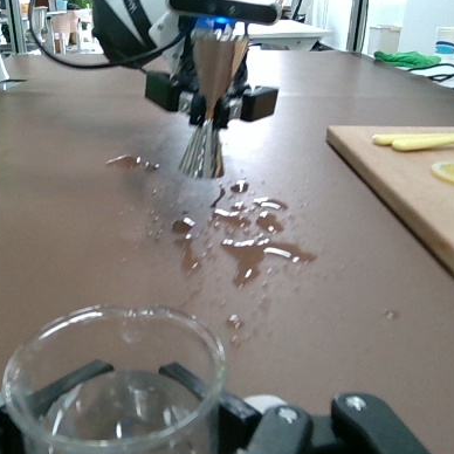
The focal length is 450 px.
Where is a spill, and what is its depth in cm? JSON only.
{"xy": [248, 253], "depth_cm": 33.3}
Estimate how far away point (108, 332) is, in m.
0.147
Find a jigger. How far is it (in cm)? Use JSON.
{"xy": [218, 52], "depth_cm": 35.6}
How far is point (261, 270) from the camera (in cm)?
31.2
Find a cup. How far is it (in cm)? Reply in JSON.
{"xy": [124, 422], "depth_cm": 13.1}
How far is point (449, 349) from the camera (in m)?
0.238
